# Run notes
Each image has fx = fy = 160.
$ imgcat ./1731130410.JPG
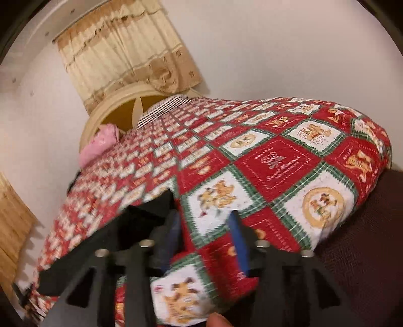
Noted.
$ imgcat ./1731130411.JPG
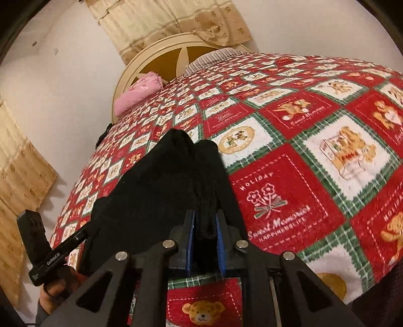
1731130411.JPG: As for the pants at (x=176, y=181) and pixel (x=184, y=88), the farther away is pixel (x=184, y=88).
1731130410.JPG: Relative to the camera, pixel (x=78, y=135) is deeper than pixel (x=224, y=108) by 0.83 m.
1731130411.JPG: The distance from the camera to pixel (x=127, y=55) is 1.23 m.
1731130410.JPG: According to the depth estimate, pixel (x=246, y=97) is 1.89 m from the camera.
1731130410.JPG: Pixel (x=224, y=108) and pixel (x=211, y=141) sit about 0.39 m from each other.
